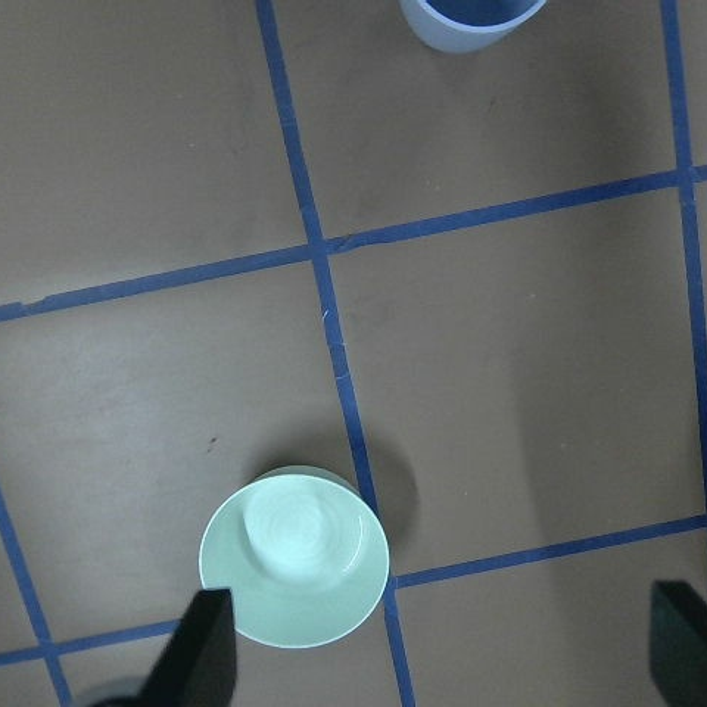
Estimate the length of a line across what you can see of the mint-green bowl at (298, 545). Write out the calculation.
Physical size ≈ 11.5 cm
Edges: (241, 489), (350, 630)
Size in the image = sqrt((350 - 241)^2 + (630 - 489)^2) = 178 px
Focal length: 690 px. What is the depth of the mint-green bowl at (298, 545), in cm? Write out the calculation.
Distance = focal length * physical size / size in the image = 690 * 11.5 / 178 = 44.6 cm
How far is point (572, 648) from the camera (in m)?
0.50
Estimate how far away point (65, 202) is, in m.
0.42
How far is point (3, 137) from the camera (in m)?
0.41
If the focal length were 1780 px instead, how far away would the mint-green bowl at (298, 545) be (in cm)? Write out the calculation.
Distance = focal length * physical size / size in the image = 1780 * 11.5 / 178 = 115.0 cm
